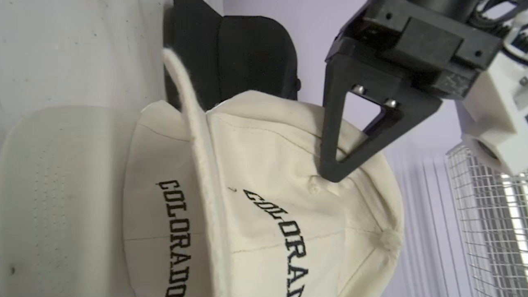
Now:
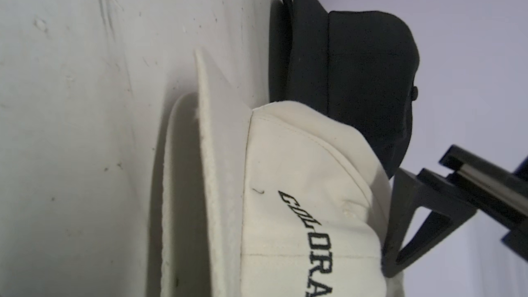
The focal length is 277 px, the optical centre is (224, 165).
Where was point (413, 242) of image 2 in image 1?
moved
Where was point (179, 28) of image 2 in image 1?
[52, 47]
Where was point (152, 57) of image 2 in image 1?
[22, 75]
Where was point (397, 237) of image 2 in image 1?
moved
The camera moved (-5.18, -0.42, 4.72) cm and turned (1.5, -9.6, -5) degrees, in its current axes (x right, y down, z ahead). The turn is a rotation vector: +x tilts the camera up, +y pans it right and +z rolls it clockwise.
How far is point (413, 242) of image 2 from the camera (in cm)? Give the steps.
Match in image 1: it moved, so can't triangulate
Depth ≈ 21.0 cm
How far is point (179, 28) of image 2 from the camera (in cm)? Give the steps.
Match in image 1: (52, 47)
Lens distortion: small, but non-square pixels can throw off triangulation
Depth ≈ 15.9 cm
